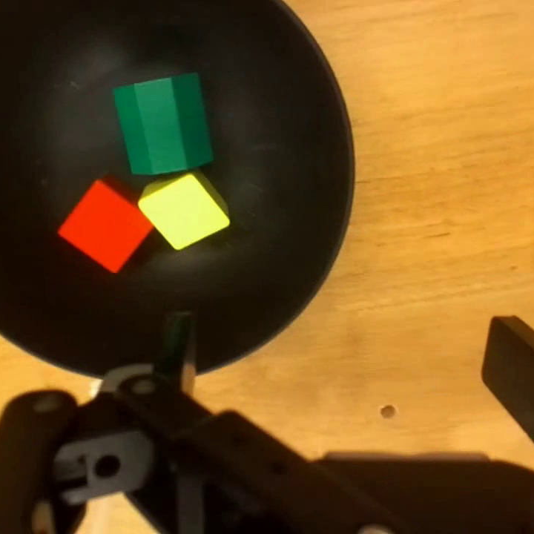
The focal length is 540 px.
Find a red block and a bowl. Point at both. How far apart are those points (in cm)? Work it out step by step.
Red block: at (107, 225), depth ≈ 25.5 cm
Bowl: at (278, 245), depth ≈ 26.0 cm
Difference in the image plane ≈ 8.1 cm
Depth difference = 26.0 − 25.5 = 0.5 cm
Distance = √(difference in the image plane² + depth difference²) = √(8.1² + 0.5²) = 8.1 cm
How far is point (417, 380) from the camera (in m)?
0.319
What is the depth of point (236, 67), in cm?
24.8
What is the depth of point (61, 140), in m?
0.260
